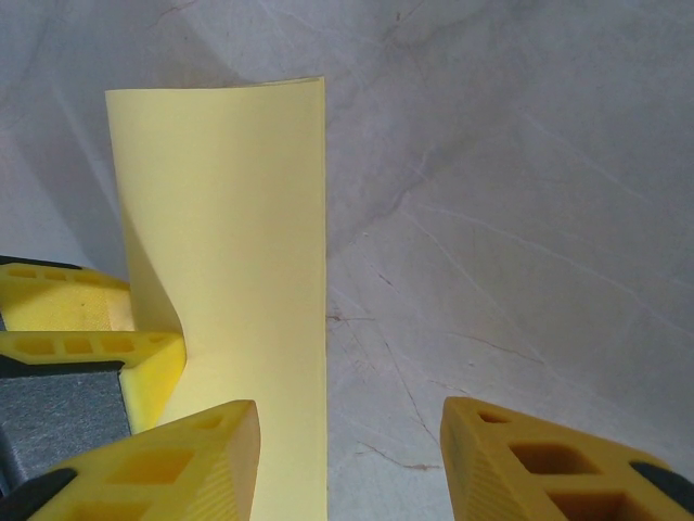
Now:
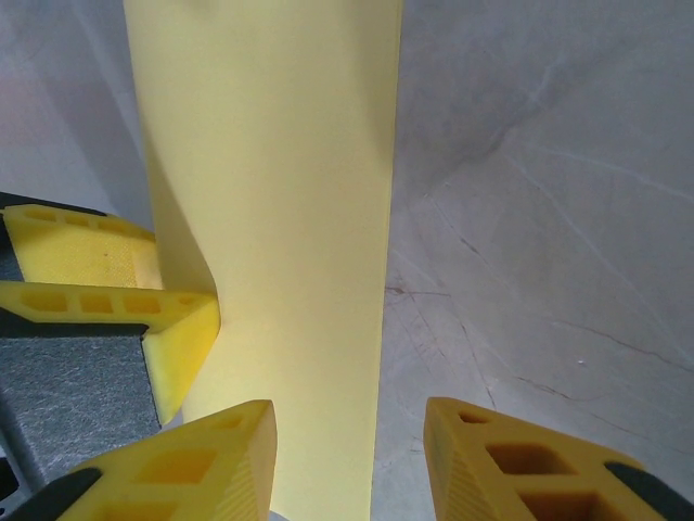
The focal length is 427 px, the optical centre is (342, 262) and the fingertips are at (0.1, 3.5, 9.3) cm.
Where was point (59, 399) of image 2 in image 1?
[48, 429]
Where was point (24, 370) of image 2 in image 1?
[20, 405]
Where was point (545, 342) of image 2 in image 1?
[445, 350]
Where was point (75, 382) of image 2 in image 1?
[62, 413]
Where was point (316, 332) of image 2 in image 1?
[273, 359]
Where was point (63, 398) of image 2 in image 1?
[51, 428]
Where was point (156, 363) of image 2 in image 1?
[131, 393]
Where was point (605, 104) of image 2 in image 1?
[463, 177]
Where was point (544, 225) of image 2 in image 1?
[435, 262]
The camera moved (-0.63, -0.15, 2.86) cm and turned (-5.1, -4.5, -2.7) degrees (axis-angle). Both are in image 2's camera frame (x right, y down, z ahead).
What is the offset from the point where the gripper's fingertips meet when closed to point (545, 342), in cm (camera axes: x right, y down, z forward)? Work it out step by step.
Match in image 1: (445, 350)
Lens distortion: small
Without the rotation = (445, 350) rotated by (5.1, 4.5, 2.7) degrees = (476, 318)
Shift in x = 476 - 545 = -69 px
Pixels from centre = 476 - 342 = 134 px
Depth = (focal length * move right - pixels from centre * move ahead) / shift = (427 * (-0.63) - 134 * 2.86) / (-69) = (-269.01 - 383.24) / (-69) = -652.25 / (-69) = 9.5 cm
Right of the camera = (x - centre x) * depth / focal length = (545 - 342) * 9.5 / 427 = 4.5 cm
Down from the camera = (y - centre y) * depth / focal length = (342 - 262) * 9.5 / 427 = 1.8 cm
From the fingertips = (right, down, depth) - fingertips = (4.5, 1.8, 9.5) - (0.1, 3.5, 9.3) = (4.4, -1.7, 0.2) cm
Would the fingertips close on that exact spot? maybe
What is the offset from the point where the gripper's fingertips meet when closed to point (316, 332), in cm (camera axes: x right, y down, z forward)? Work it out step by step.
Match in image 1: (273, 359)
Lens distortion: small
Without the rotation = (273, 359) rotated by (5.1, 4.5, 2.7) degrees = (304, 316)
Shift in y = 316 - 332 = -16 px
Pixels from centre = 316 - 262 = 54 px
Depth = (focal length * move down - pixels from centre * move ahead) / shift = (427 * (-0.15) - 54 * 2.86) / (-16) = (-64.05 - 154.44) / (-16) = -218.49 / (-16) = 13.7 cm
Right of the camera = (x - centre x) * depth / focal length = (316 - 342) * 13.7 / 427 = -0.8 cm
Down from the camera = (y - centre y) * depth / focal length = (332 - 262) * 13.7 / 427 = 2.2 cm
From the fingertips = (right, down, depth) - fingertips = (-0.8, 2.2, 13.7) - (0.1, 3.5, 9.3) = (-0.9, -1.3, 4.4) cm
Would the fingertips close on that exact spot? no
